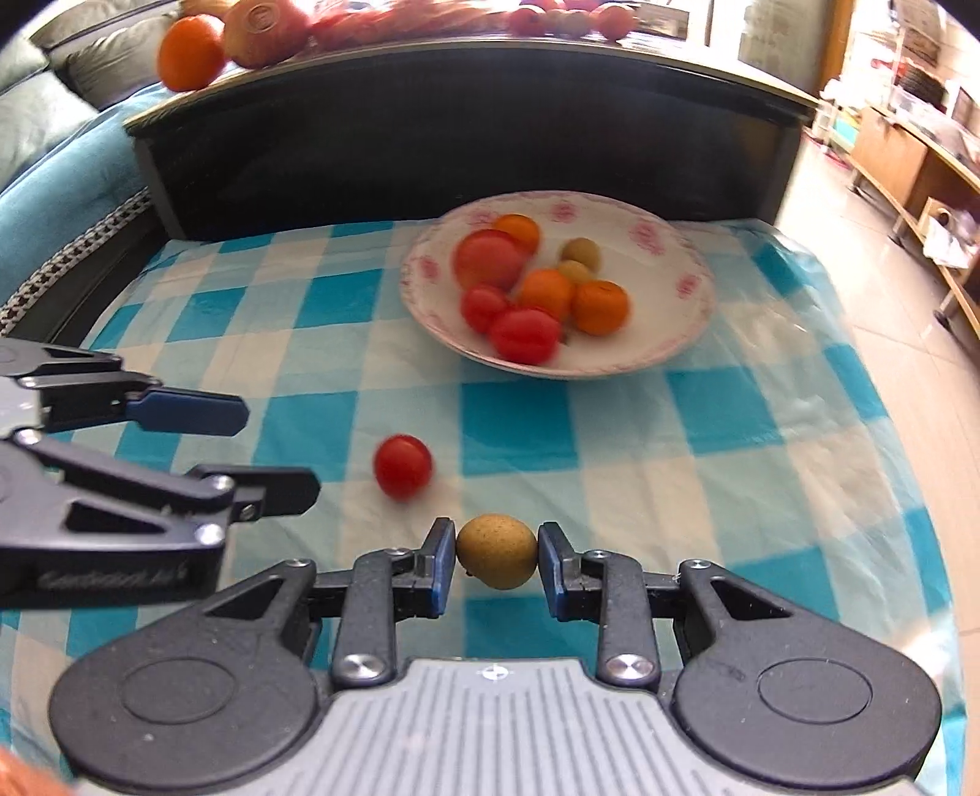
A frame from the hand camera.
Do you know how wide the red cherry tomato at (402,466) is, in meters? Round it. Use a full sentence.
From the image, the width of the red cherry tomato at (402,466) is estimated at 0.03 meters.
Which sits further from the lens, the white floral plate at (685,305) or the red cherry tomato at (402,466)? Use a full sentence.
Measured from the camera, the farther of the red cherry tomato at (402,466) and the white floral plate at (685,305) is the white floral plate.
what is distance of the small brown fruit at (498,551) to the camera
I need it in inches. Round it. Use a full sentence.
The estimated depth of the small brown fruit at (498,551) from the camera is 5 inches.
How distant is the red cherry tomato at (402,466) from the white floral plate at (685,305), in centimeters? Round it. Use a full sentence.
The segment joining the white floral plate at (685,305) and the red cherry tomato at (402,466) has a length of 17 centimeters.
